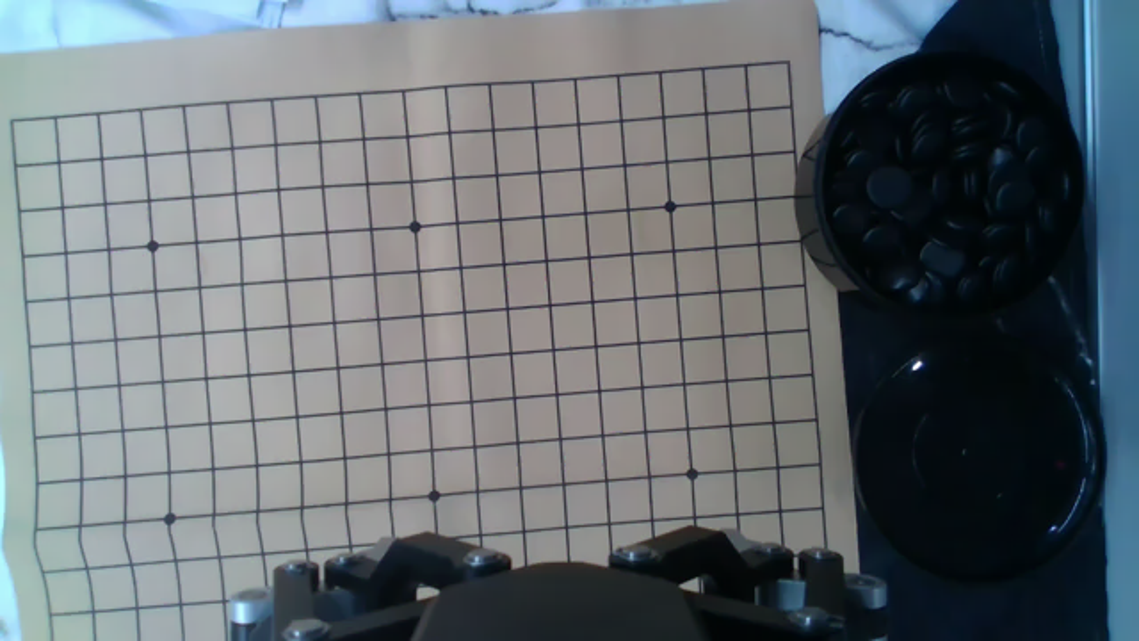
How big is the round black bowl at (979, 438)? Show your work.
Actual span ≈ 12.4 cm
Edge pixels: (906, 364), (1050, 556)
Span in pixels = √((1050 - 906)² + (556 - 364)²) = 240 px
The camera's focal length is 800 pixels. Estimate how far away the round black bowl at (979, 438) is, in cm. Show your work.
Depth = focal length × actual span / span in pixels = 800 × 12.4 / 240 = 41.3 cm
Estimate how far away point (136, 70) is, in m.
0.414
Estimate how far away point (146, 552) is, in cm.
41.5
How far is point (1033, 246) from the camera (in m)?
0.384
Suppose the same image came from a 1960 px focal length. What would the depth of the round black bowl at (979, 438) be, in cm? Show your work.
Depth = focal length × actual span / span in pixels = 1960 × 12.4 / 240 = 101.3 cm
